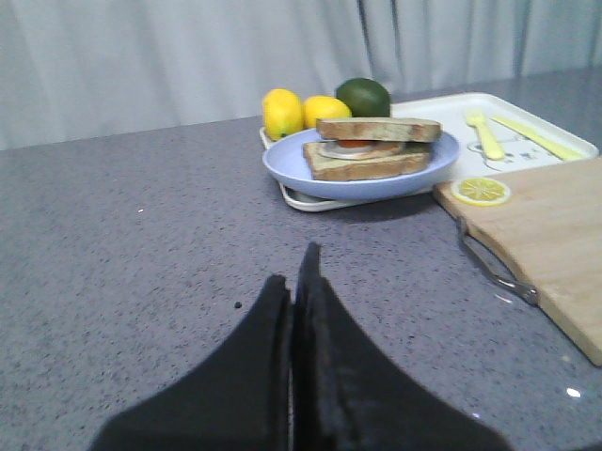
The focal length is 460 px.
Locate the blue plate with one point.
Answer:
(293, 168)

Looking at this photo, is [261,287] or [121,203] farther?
[121,203]

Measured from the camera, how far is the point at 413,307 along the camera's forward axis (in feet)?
1.19

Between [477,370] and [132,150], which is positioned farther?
[132,150]

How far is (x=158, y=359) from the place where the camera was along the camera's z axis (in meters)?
0.34

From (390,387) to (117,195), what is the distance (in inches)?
21.91

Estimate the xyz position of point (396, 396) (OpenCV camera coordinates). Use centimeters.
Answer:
(1.4, 2.8, 6.8)

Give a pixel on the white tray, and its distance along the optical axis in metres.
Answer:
(522, 147), 0.591 metres

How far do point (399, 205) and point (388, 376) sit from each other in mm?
434

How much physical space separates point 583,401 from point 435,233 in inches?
7.66

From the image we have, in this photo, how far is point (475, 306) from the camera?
1.170ft

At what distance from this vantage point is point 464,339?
330 mm

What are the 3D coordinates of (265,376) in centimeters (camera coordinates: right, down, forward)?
(-0.6, 2.6, 7.1)

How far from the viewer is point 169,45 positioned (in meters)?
0.71

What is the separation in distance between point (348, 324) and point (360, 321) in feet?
0.89

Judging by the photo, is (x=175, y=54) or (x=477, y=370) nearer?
(x=477, y=370)

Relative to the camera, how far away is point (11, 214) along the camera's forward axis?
1.797ft

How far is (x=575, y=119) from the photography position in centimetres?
66.6

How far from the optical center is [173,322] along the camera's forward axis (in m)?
0.37
